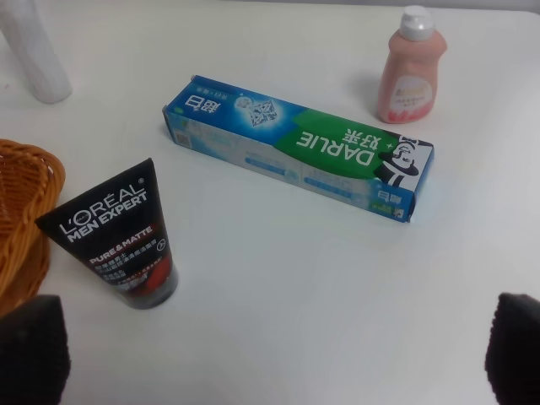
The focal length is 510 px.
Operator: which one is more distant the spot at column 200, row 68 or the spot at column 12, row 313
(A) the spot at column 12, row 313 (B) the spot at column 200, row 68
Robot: (B) the spot at column 200, row 68
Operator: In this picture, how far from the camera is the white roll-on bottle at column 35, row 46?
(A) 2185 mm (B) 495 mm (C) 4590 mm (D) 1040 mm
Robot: (B) 495 mm
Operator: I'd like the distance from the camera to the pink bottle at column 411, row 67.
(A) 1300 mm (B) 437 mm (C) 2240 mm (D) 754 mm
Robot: (B) 437 mm
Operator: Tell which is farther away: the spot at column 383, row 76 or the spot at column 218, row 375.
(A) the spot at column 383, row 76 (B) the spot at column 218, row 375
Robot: (A) the spot at column 383, row 76
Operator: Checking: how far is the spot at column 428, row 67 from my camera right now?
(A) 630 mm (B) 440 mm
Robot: (B) 440 mm
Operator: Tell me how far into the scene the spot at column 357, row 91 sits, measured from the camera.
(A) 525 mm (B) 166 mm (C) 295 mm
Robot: (A) 525 mm
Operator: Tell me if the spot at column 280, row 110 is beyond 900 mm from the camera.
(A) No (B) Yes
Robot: (A) No
